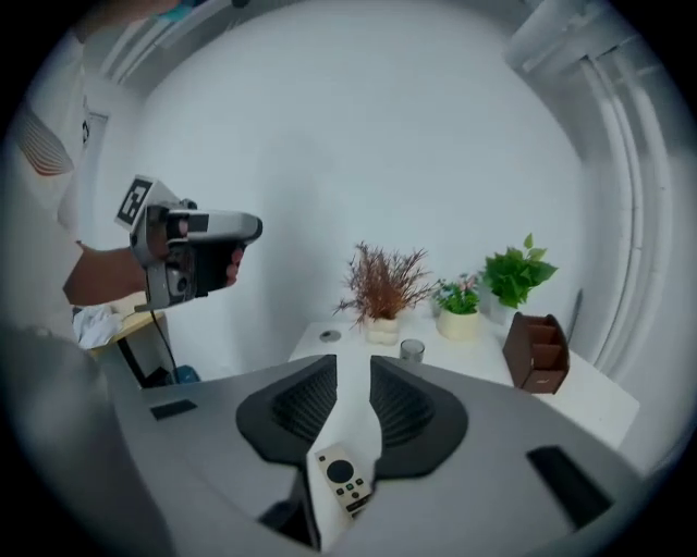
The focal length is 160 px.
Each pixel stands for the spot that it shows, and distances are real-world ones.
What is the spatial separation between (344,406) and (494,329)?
53.3cm

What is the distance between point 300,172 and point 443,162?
19.38 inches

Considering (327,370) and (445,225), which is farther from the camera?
(445,225)

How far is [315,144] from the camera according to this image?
0.470 m

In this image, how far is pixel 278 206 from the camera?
1.743 ft

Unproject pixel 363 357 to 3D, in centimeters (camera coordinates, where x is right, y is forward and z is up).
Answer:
(3.0, 39.7, -20.7)

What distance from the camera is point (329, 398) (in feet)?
0.313

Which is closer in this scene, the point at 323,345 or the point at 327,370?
the point at 327,370

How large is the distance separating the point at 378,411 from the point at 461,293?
430mm

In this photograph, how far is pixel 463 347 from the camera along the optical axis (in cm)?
38.6

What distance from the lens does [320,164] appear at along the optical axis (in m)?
0.488

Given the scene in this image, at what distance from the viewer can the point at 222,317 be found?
2.119 ft

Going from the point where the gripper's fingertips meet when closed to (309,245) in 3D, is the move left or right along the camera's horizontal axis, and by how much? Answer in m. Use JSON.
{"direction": "left", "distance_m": 0.136}

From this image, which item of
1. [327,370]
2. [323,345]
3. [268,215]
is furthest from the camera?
[268,215]

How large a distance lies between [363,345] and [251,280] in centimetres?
49.6

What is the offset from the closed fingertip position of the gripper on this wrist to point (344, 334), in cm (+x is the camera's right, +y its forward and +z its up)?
(-1.4, 39.9, -13.1)

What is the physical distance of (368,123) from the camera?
0.438m

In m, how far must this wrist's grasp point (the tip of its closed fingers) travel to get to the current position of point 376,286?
0.324

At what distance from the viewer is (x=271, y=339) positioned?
2.098 feet

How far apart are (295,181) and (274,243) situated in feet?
0.759

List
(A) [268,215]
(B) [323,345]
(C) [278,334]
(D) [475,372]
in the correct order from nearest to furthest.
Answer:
(D) [475,372], (B) [323,345], (A) [268,215], (C) [278,334]

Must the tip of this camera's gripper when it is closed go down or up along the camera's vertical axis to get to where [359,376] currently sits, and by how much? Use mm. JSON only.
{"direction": "down", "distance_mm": 169}

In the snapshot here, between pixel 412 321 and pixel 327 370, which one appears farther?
pixel 412 321

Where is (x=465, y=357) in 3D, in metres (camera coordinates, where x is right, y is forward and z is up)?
(0.293, 0.349, -0.208)

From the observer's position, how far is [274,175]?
0.506 m

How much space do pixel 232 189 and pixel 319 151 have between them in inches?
14.78

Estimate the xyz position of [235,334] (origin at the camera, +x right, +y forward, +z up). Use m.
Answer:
(-0.537, 0.655, -0.271)
